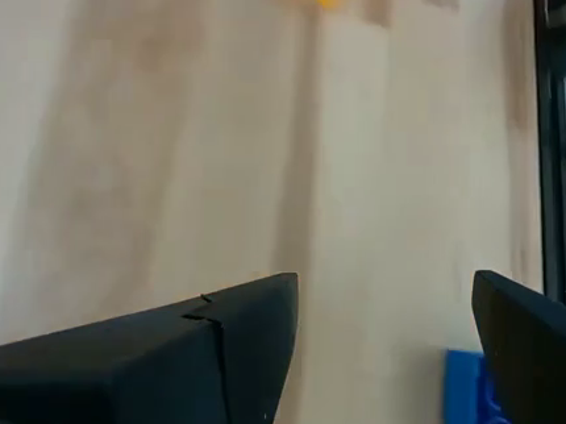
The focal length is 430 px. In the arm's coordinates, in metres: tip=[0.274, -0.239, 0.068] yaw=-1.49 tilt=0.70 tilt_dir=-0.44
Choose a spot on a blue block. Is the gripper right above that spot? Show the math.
Blue block: at (482, 400)
Where the gripper would land: (302, 303)
Gap right in the picture ≈ 0.072 m
Gap up in the picture ≈ -0.039 m
Picture right, in the arm's axes = (cos(yaw), sin(yaw)) = (cos(-1.49), sin(-1.49)) = (0.081, -0.997)
Picture up, in the arm's axes = (-sin(yaw), cos(yaw)) = (0.997, 0.081)
Move = gap right · picture right + gap up · picture up = 0.072 · (0.081, -0.997) + (-0.039) · (0.997, 0.081) = (-0.033, -0.075) m
Goal = tip + move = (0.274, -0.239) + (-0.033, -0.075) = (0.241, -0.314) m
Distance to move = √((-0.033)² + (-0.075)²) = 0.082 m
Lined up (within 0.02 m)? 0.082 ≥ 0.02, so no
